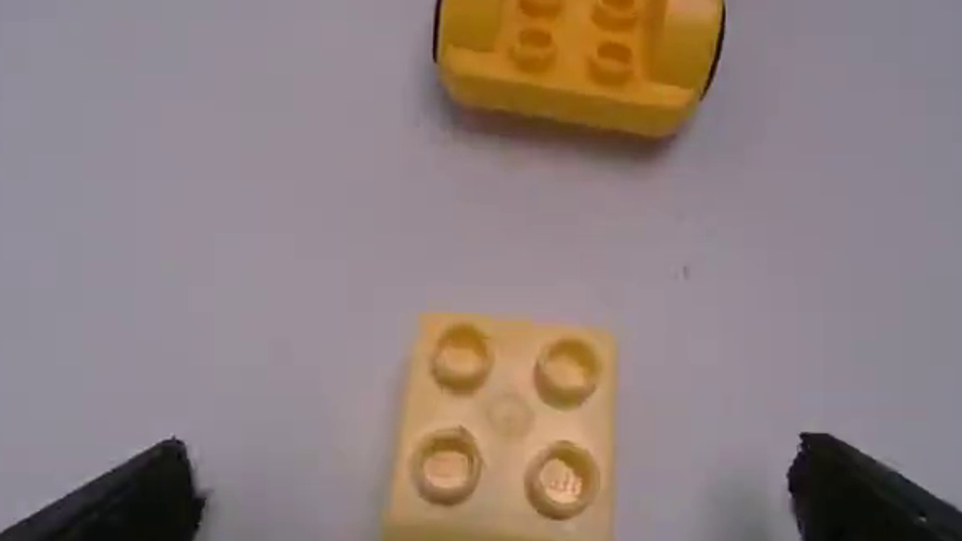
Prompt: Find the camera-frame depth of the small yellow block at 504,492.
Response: 8.7 cm

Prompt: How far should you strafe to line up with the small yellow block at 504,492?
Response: right: 0.1 cm

